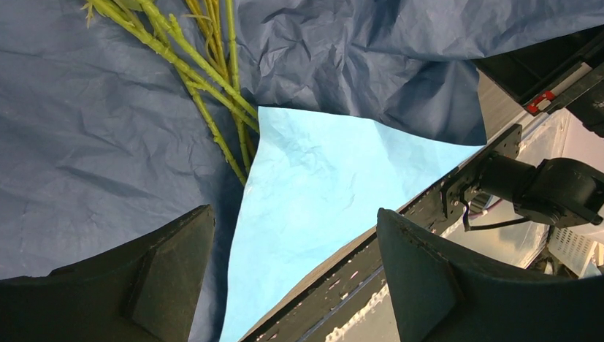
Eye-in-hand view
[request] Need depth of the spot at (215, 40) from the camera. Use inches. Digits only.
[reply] 8.3
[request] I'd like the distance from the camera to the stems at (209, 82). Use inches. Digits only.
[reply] 8.6
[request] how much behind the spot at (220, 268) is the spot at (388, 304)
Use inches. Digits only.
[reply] 8.7
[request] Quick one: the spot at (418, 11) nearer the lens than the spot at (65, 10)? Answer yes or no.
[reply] no
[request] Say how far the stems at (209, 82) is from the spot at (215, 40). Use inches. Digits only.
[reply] 1.1
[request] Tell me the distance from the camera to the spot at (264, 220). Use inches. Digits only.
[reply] 10.1
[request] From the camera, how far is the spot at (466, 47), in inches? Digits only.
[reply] 10.2
